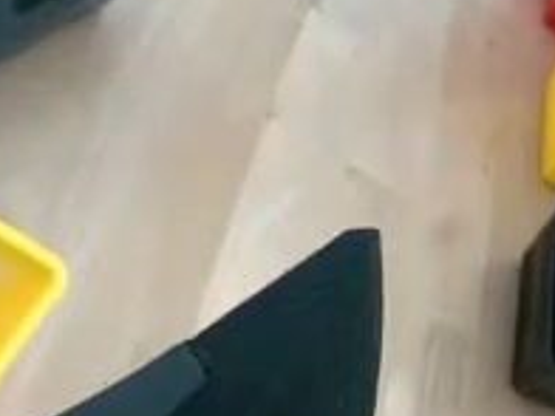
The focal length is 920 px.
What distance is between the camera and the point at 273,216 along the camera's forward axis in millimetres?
444

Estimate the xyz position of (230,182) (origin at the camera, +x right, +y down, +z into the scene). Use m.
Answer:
(-0.020, -0.013, 0.442)

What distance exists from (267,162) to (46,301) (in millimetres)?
165

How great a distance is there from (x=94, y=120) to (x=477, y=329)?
0.690ft

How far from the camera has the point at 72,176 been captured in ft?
1.34

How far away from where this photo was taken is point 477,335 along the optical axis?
464mm

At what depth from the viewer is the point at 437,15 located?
57.9 centimetres

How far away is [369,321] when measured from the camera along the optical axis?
0.315ft

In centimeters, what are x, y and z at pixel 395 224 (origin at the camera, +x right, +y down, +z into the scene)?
(6.1, 0.9, 47.6)

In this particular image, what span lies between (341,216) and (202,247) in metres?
0.08

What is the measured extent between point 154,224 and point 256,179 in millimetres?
59

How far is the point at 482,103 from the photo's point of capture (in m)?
0.55

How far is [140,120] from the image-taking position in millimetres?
436

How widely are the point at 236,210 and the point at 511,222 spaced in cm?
17.0

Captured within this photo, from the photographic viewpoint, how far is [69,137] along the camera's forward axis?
16.39 inches

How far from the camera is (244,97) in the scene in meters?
0.47

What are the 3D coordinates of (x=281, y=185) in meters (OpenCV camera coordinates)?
(0.004, -0.011, 0.455)
